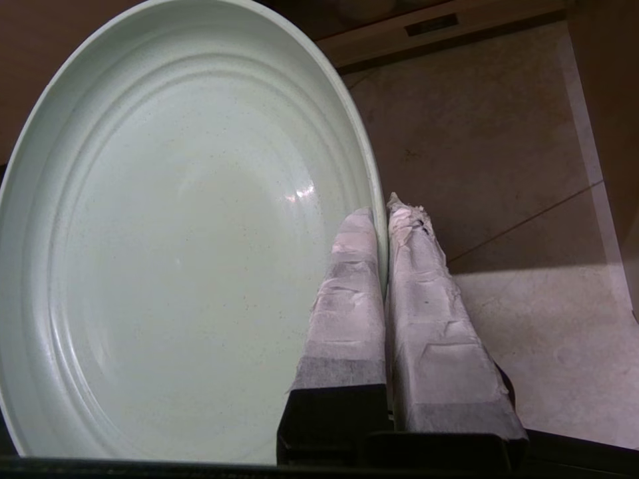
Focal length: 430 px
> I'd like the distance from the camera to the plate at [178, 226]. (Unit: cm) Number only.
19.3
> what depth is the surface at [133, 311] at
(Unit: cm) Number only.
19.9
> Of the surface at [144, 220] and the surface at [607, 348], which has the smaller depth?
surface at [144, 220]
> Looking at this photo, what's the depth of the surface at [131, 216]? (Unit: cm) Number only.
20.2
